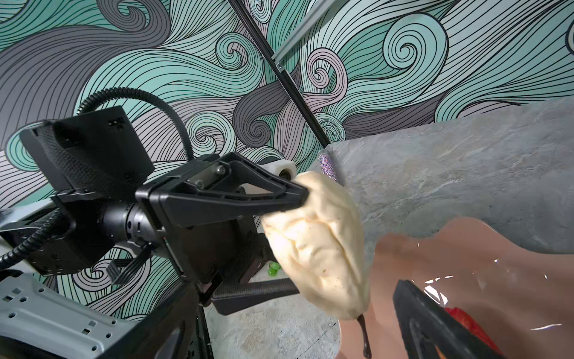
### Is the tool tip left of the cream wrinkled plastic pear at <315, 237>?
yes

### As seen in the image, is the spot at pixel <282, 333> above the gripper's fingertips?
No.

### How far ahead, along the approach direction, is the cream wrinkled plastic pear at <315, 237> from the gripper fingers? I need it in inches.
Along the tool axis, the cream wrinkled plastic pear at <315, 237> sits beyond the tool tip by 0.8 in.

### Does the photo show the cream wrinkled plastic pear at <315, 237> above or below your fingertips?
The cream wrinkled plastic pear at <315, 237> appears above the fingertips in the photo.

